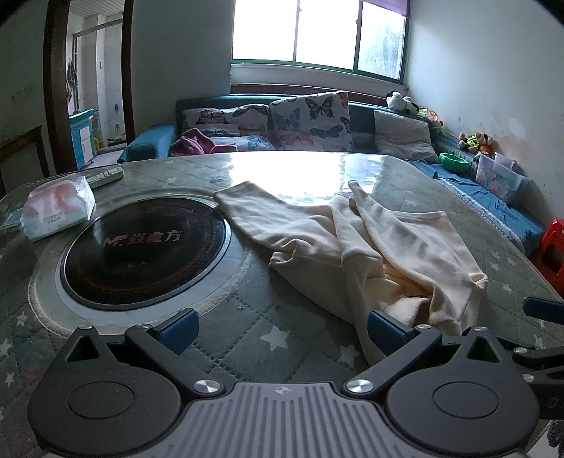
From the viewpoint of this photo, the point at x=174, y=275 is 26.1 centimeters away.
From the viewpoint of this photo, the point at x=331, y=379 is 17.4 centimeters away.
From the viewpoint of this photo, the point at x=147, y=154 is 109.6 centimeters away.
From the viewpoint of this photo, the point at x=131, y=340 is 8.0 centimeters away.
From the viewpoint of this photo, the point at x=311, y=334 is 20.8 centimeters away.
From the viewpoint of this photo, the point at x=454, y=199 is 48.0 centimeters away.
